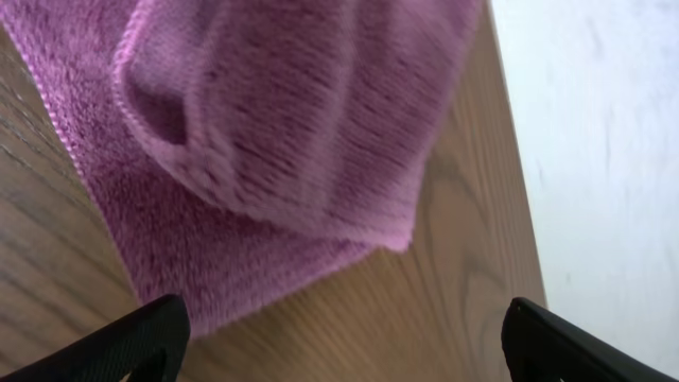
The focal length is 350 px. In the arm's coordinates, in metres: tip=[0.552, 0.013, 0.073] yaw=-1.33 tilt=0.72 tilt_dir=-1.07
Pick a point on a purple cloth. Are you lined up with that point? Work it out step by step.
Purple cloth: at (246, 110)
Spot straight below the gripper: (226, 229)
Offset right in the picture ≈ -0.005 m (measured parallel to the ground, though from here the point appears right of the landing spot)
Offset up in the picture ≈ 0.053 m
Picture right, in the arm's axes = (cos(yaw), sin(yaw)) = (cos(-1.33), sin(-1.33)) = (0.238, -0.971)
Picture up, in the arm's axes = (-sin(yaw), cos(yaw)) = (0.971, 0.238)
Move = offset right × picture right + offset up × picture up = -0.005 × (0.238, -0.971) + 0.053 × (0.971, 0.238) = (0.050, 0.017) m
New position = tip + move = (0.552, 0.013) + (0.050, 0.017) = (0.602, 0.030) m
Distance to move = √(0.050² + 0.017²) = 0.053 m
Lined up (within 0.02 m)? 0.053 ≥ 0.02, so no
